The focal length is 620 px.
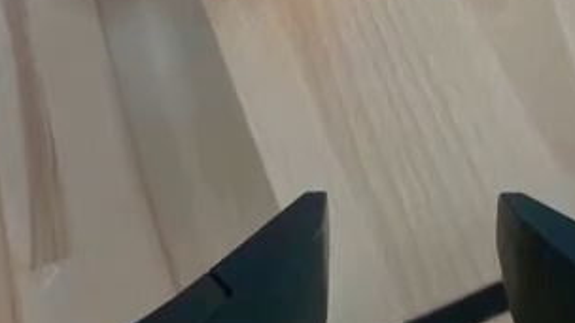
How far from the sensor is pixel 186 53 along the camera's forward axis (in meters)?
0.470

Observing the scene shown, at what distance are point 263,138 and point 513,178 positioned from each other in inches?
4.34

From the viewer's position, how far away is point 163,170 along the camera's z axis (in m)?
0.446

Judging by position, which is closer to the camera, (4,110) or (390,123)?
(390,123)

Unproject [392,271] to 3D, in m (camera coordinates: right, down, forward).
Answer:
(0.044, 0.045, 0.253)

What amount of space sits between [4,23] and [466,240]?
0.414 metres

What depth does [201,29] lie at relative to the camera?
18.66 inches

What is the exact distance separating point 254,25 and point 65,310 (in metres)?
0.245

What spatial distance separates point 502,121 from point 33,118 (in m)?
0.353

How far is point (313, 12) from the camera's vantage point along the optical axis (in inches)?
11.54

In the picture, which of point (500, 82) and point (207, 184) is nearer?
point (500, 82)

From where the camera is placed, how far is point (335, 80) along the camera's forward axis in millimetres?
281

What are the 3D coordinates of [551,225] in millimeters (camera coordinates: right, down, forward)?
(39, 10, 88)

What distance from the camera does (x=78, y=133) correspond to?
467 mm

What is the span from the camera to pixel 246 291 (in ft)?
0.231

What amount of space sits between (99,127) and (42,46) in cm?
8.7

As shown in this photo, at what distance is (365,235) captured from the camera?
259 mm

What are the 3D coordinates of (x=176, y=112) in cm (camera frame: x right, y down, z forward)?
(-7.8, -3.6, 45.7)

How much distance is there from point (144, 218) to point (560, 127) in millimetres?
287

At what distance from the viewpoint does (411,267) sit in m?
0.252

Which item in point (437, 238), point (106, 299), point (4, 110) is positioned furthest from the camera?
point (4, 110)

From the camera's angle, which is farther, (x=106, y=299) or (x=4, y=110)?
(x=4, y=110)

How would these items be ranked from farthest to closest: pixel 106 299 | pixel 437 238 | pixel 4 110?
1. pixel 4 110
2. pixel 106 299
3. pixel 437 238
